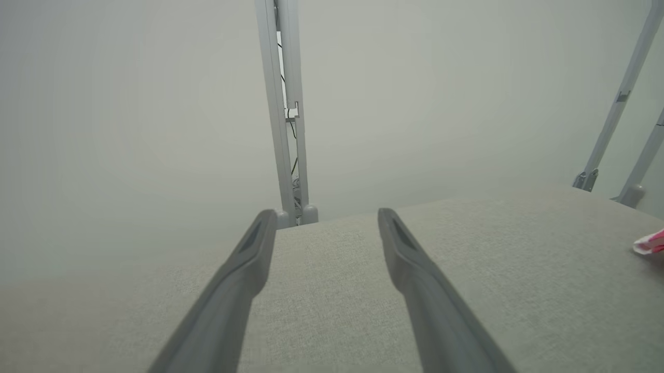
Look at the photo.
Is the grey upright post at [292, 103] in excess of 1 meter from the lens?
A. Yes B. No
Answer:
B
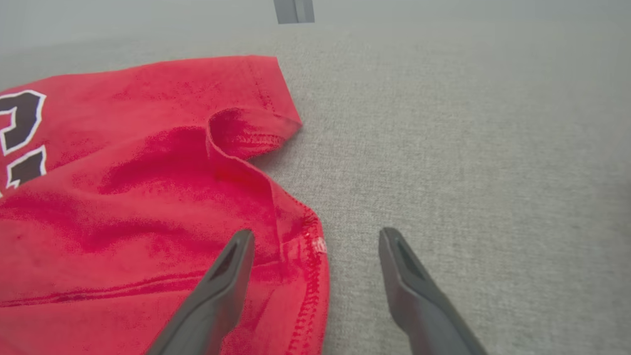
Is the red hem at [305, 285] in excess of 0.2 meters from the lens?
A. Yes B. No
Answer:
B
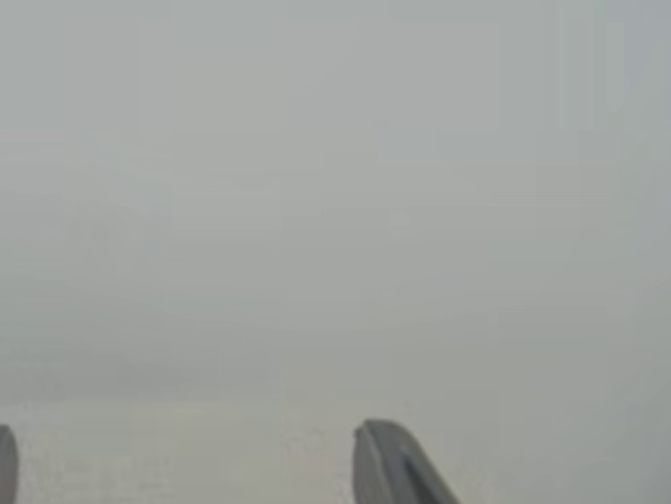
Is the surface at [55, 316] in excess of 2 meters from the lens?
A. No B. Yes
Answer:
A
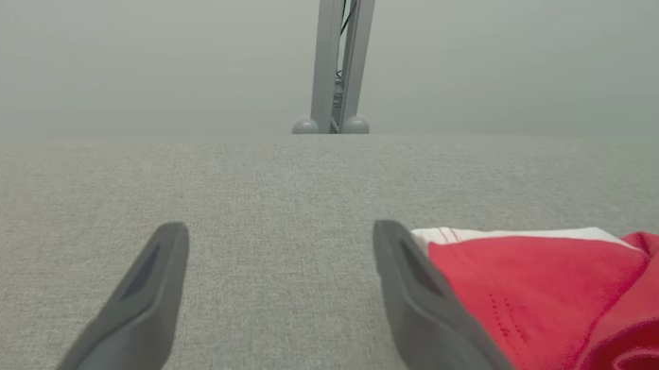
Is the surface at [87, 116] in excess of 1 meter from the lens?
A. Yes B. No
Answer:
B
